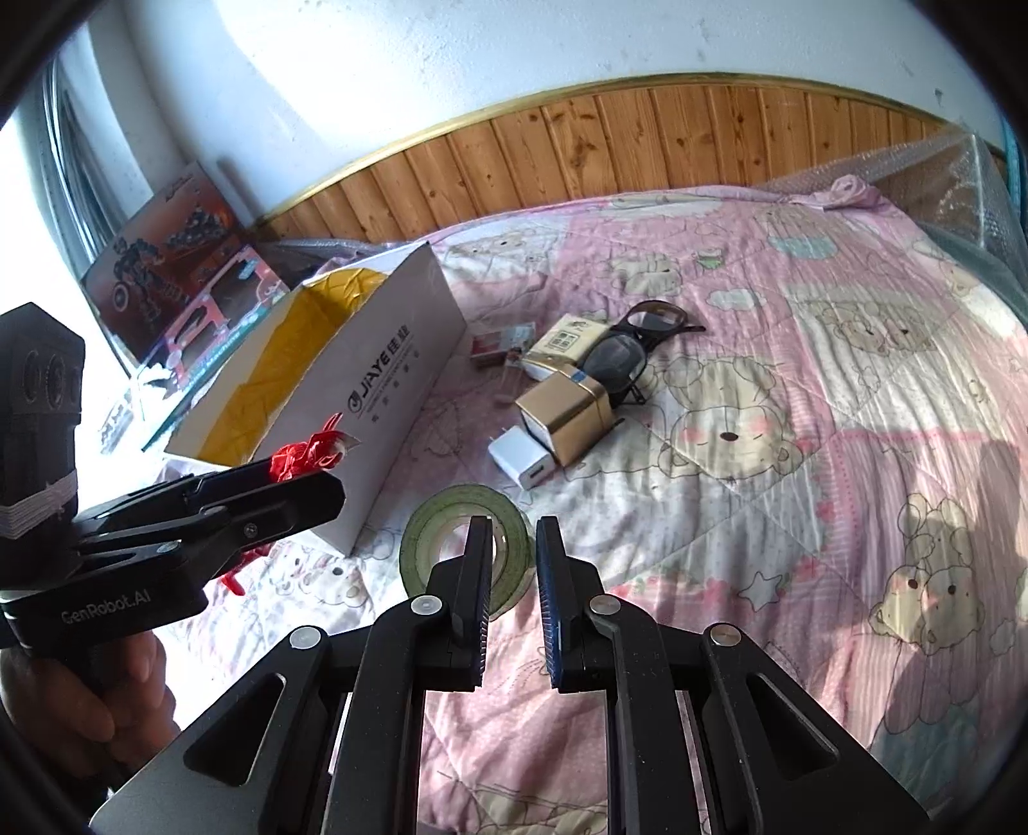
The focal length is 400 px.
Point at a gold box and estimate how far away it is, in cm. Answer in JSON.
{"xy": [565, 413], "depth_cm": 26.7}
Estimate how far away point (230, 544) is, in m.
0.093
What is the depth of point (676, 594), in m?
0.202
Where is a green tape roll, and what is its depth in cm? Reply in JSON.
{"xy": [448, 509], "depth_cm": 13.8}
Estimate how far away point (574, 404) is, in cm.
26.9
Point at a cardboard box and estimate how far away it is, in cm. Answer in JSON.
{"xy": [372, 369], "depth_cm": 32.6}
